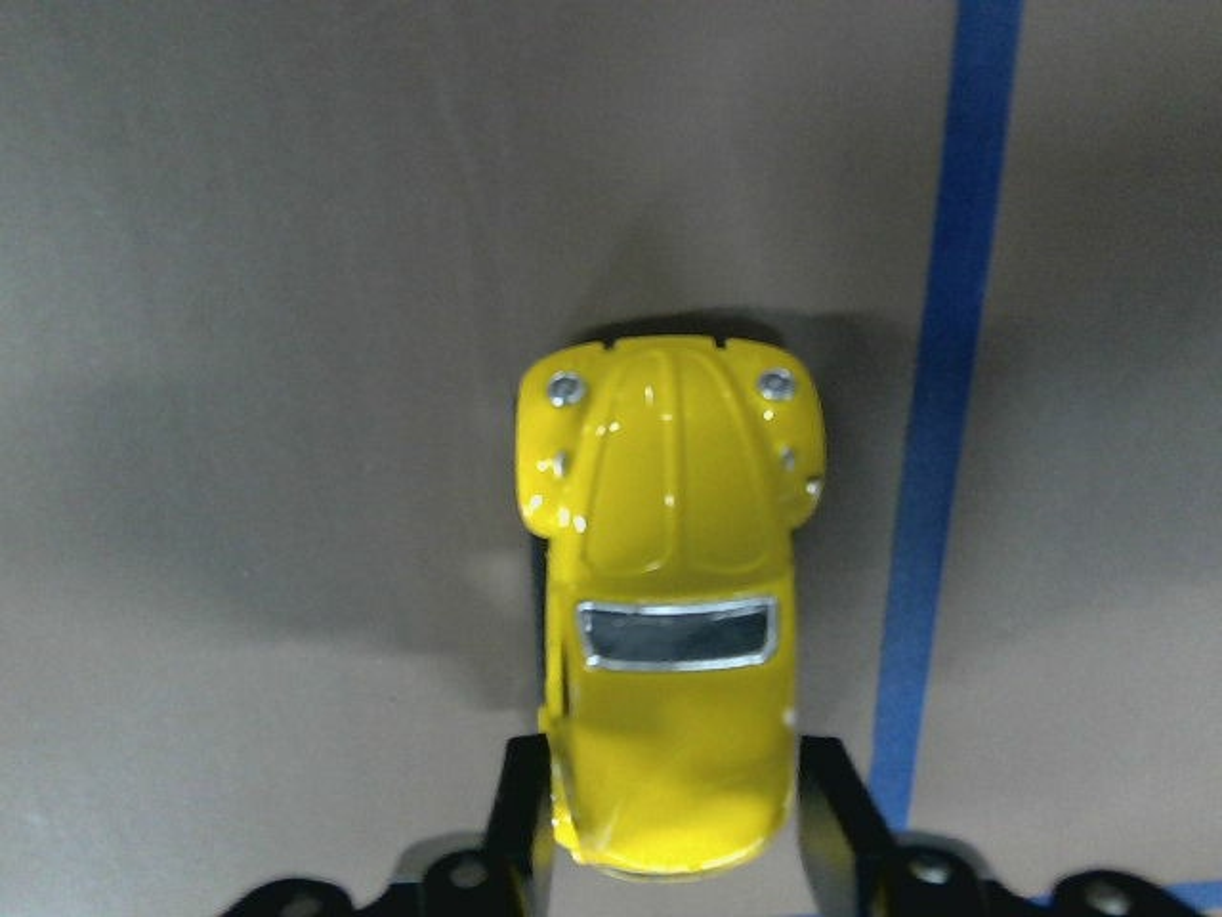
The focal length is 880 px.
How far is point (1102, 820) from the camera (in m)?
0.206
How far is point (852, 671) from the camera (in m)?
0.184
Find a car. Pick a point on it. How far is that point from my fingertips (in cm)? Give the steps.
Where the fingertips would meet: at (684, 779), depth: about 16.0 cm
Car: at (673, 447), depth: about 13.5 cm
Ahead = object depth - fingertip depth = 13.5 - 16.0 = -2.5 cm
Right of the fingertips: about -0.4 cm
Down from the fingertips: about -6.0 cm
Total distance = sqrt(ahead^2 + right^2 + down^2) = sqrt((-2.5)^2 + (-0.4)^2 + (-6.0)^2) = 6.5 cm
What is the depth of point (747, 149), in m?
0.140
